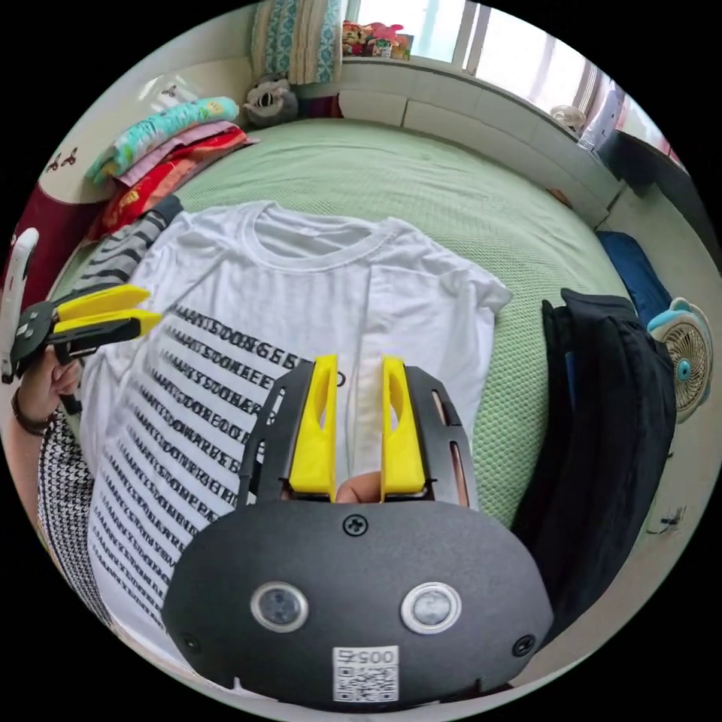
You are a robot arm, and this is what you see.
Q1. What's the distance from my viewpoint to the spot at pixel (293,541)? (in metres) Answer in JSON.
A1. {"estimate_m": 0.040}

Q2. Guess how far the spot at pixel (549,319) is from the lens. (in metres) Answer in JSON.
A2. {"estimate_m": 0.200}

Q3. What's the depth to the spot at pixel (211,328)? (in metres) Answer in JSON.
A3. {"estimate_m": 0.173}

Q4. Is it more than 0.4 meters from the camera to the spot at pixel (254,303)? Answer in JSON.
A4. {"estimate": false}

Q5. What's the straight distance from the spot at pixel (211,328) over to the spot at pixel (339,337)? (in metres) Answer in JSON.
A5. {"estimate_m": 0.129}

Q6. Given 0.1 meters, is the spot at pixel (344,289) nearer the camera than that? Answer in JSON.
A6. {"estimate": false}

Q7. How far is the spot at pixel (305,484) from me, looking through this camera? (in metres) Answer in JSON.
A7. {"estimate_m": 0.059}

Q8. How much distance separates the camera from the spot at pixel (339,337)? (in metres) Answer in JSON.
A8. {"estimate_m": 0.186}

